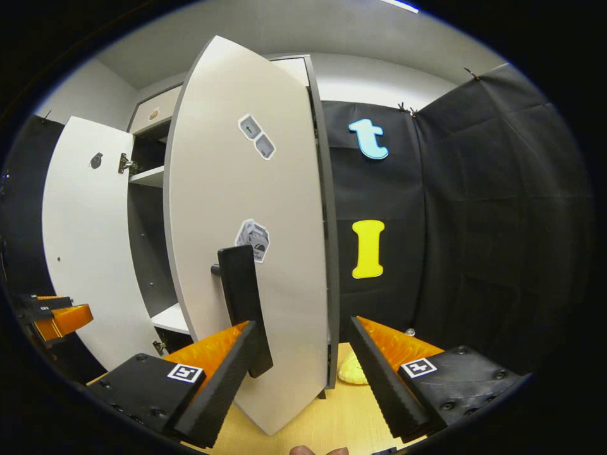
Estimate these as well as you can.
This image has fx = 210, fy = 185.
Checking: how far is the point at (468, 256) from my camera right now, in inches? around 28.2in
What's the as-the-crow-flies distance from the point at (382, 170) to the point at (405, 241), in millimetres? around 463mm
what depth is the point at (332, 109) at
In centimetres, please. around 98.8cm
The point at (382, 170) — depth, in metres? around 1.013m
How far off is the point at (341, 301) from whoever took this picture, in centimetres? around 102.5cm
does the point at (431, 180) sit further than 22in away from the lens yes
